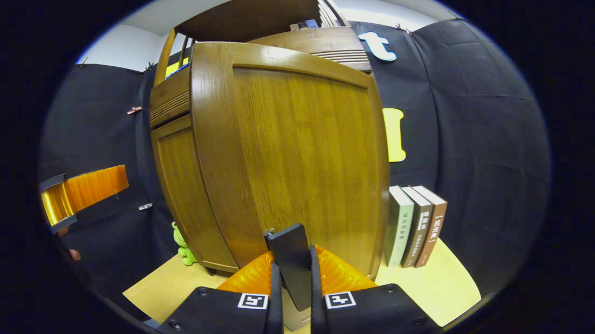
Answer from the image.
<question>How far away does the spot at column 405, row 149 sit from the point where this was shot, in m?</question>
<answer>0.810 m</answer>
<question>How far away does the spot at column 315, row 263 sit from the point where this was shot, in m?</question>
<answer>0.101 m</answer>
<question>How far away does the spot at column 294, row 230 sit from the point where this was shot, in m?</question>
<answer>0.119 m</answer>
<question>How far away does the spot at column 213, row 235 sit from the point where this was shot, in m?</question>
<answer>0.383 m</answer>
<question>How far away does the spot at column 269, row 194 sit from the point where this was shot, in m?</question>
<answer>0.142 m</answer>
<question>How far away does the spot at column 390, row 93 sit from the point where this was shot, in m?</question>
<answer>0.757 m</answer>
